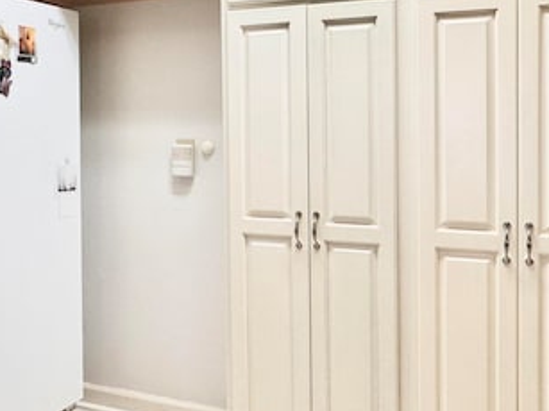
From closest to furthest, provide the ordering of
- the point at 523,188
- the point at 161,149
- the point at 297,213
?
the point at 523,188 < the point at 297,213 < the point at 161,149

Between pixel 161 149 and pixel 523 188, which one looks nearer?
pixel 523 188

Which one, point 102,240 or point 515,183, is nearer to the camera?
point 515,183

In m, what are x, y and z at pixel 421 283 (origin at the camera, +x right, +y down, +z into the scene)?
(0.48, 0.25, 1.82)

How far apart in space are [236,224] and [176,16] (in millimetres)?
1052

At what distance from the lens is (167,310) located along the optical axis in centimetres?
268

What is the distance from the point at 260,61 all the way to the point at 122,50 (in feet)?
3.19

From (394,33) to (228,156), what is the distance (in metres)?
0.73

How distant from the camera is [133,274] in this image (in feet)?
8.96

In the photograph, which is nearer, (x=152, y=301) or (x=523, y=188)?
(x=523, y=188)

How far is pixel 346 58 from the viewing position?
1807 millimetres

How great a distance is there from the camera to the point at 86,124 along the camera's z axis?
2719 millimetres

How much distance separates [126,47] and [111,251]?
978 millimetres

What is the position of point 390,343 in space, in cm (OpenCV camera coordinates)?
(39, 45, 188)

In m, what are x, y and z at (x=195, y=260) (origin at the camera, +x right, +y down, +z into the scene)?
(-0.35, 0.24, 2.59)

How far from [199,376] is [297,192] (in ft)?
3.77

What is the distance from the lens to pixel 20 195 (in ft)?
7.25

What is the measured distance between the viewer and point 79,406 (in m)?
2.90

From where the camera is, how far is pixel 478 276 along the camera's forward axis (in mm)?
1750

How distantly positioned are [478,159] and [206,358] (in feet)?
5.08

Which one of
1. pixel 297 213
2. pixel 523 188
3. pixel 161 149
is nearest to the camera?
pixel 523 188

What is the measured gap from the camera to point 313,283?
1962 millimetres

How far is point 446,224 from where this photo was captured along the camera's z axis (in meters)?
1.76
